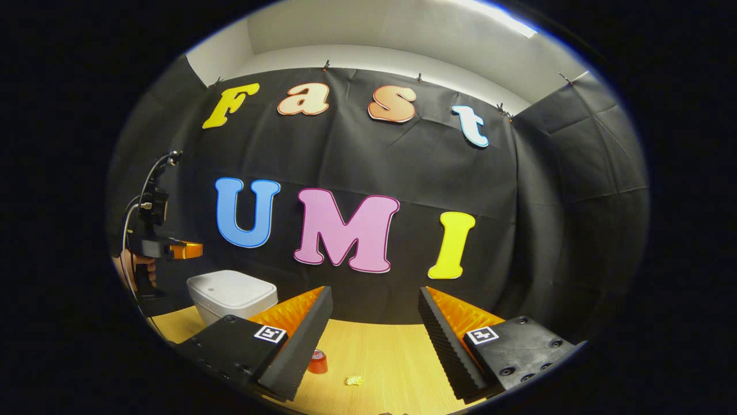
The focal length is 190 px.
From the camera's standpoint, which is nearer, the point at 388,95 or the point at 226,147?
the point at 226,147

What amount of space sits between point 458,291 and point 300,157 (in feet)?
2.881

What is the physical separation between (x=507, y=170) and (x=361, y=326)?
1.068m

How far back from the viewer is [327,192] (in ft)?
1.994

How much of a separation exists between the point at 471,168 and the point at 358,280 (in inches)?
26.70

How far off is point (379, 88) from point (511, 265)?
3.810 ft

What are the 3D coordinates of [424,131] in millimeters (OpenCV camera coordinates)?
(222, -377, 667)

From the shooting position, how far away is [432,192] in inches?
25.05

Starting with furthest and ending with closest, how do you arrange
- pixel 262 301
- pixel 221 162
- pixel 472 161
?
1. pixel 472 161
2. pixel 221 162
3. pixel 262 301

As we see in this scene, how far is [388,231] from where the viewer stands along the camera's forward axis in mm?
615

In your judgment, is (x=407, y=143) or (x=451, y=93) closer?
(x=407, y=143)

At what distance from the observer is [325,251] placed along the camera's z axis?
609mm

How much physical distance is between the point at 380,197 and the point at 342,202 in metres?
0.127

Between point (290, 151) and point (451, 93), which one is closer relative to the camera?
point (290, 151)

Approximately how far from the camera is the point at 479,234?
2.128ft

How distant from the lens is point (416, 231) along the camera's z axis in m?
0.623

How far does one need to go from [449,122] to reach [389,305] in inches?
36.72

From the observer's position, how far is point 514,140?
29.41 inches

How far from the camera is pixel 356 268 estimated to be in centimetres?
61.4

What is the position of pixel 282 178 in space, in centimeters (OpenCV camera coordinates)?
(-31.9, -14.1, 60.9)

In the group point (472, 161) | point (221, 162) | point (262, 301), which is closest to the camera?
point (262, 301)

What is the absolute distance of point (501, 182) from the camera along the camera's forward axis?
0.684 meters

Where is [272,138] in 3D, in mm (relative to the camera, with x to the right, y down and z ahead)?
(-399, -343, 613)
